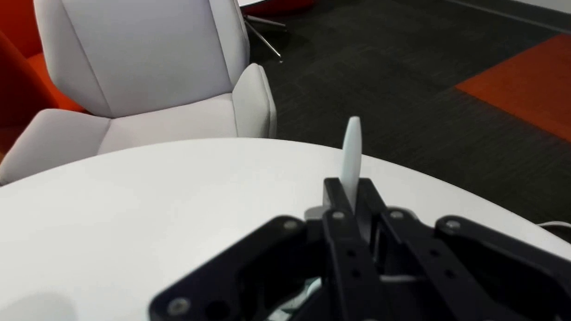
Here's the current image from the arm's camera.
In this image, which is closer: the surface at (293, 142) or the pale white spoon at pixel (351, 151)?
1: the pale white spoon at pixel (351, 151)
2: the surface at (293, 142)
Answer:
1
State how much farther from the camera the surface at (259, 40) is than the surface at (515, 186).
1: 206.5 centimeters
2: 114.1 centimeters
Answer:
2
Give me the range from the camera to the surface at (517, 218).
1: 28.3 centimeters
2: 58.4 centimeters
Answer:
1
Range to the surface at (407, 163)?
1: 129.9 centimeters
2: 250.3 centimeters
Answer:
1
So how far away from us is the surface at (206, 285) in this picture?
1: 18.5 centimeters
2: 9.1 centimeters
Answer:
2
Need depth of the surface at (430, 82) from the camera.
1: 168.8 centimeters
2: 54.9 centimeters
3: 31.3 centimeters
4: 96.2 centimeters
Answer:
1
